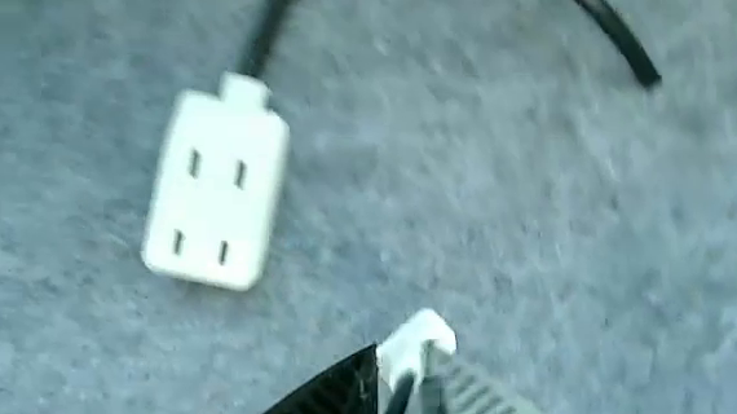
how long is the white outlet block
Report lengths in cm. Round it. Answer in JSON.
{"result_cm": 6}
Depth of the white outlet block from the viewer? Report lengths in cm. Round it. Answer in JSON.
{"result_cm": 15}
